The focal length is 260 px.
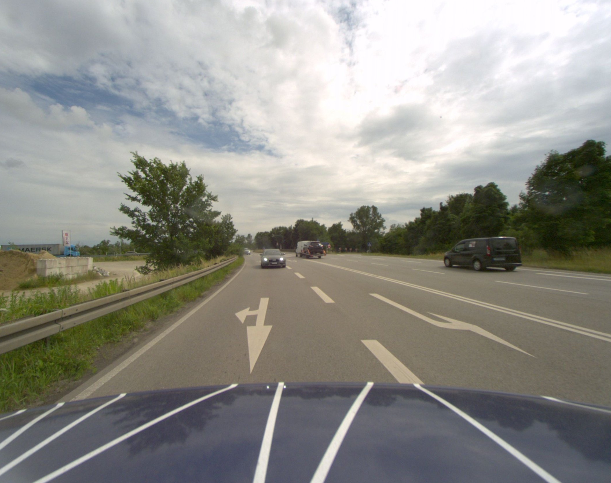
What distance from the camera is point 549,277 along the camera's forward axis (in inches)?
507

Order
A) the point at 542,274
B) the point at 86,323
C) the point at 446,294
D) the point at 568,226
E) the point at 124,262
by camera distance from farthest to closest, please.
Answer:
1. the point at 124,262
2. the point at 568,226
3. the point at 542,274
4. the point at 446,294
5. the point at 86,323

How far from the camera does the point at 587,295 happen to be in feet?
28.2

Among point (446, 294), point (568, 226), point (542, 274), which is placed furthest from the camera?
point (568, 226)

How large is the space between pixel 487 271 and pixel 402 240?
40169 millimetres

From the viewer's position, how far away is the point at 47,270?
21982mm

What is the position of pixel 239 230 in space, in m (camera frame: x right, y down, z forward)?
(-14.38, -2.38, 55.13)

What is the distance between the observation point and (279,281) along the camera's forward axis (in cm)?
1273

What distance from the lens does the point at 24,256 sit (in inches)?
929

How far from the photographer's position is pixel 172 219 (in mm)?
15644

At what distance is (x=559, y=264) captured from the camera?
16734 mm

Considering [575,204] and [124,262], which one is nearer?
[575,204]

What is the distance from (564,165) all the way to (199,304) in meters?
27.1

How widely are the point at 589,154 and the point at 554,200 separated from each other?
347 centimetres

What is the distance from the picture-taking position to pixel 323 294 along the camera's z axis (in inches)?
363

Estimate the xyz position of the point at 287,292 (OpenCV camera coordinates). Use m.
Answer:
(-0.74, 1.90, 9.70)

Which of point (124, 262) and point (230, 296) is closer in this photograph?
point (230, 296)

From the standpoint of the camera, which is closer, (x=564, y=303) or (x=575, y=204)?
(x=564, y=303)

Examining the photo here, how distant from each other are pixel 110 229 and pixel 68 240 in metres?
62.1

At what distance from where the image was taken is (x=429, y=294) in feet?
29.6

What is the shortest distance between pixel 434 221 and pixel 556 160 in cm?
2301

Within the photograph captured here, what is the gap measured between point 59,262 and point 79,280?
2.84 m

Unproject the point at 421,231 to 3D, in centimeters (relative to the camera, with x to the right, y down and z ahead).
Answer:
(2086, -169, 5071)
